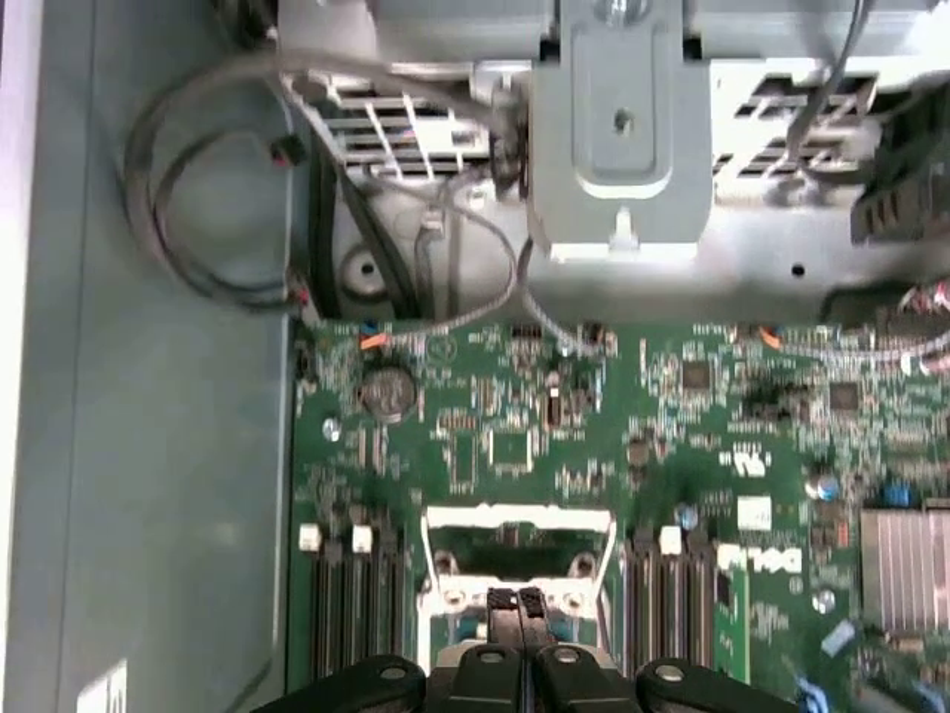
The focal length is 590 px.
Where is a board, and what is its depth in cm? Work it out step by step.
Position in the image: (734, 441)
Edge pixels: (291, 499), (859, 520)
Size in pixels = sqrt((859 - 291)^2 + (520 - 499)^2) = 568 px
True size: about 22.6 cm
Depth = focal length * true size / size in pixels = 590 * 22.6 / 568 = 23.5 cm
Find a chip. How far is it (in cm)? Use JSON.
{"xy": [698, 375], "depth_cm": 23.4}
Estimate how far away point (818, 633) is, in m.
0.226
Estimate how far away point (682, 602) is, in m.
0.225
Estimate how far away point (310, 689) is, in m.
0.090
